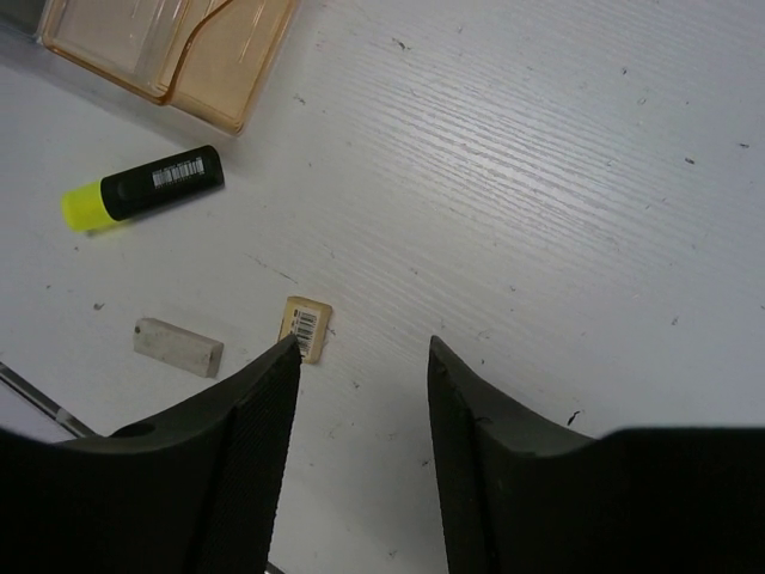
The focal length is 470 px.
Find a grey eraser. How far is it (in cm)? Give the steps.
Location: (163, 341)
Endpoints: (170, 364), (183, 329)
Apparent span = sqrt((183 - 170)^2 + (364 - 329)^2) = 37 px
Actual span: about 2.2 cm
Distance from the camera = focal length * actual span / apparent span = 470 * 2.2 / 37 = 27.9 cm
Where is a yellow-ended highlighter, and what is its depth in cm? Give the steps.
Location: (134, 191)
Endpoints: (135, 168), (149, 209)
Apparent span = sqrt((149 - 135)^2 + (209 - 168)^2) = 43 px
Actual span: about 2.5 cm
Distance from the camera = focal length * actual span / apparent span = 470 * 2.5 / 43 = 27.3 cm
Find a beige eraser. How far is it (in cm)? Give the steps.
Location: (306, 317)
Endpoints: (281, 324), (324, 335)
Apparent span = sqrt((324 - 281)^2 + (335 - 324)^2) = 44 px
Actual span: about 2.4 cm
Distance from the camera = focal length * actual span / apparent span = 470 * 2.4 / 44 = 25.6 cm
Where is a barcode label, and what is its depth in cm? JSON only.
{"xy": [184, 170], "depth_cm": 26.6}
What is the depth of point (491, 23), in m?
0.231
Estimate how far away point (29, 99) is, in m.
0.307
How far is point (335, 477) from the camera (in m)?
0.263
